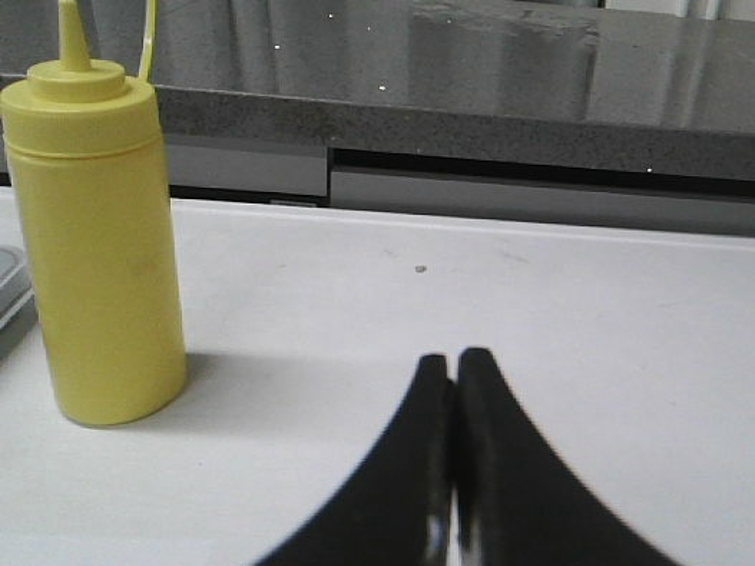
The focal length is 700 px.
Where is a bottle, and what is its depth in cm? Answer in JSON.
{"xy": [80, 121], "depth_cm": 28.4}
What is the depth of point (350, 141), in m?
0.566
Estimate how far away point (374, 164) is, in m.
0.610
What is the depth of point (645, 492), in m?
0.343
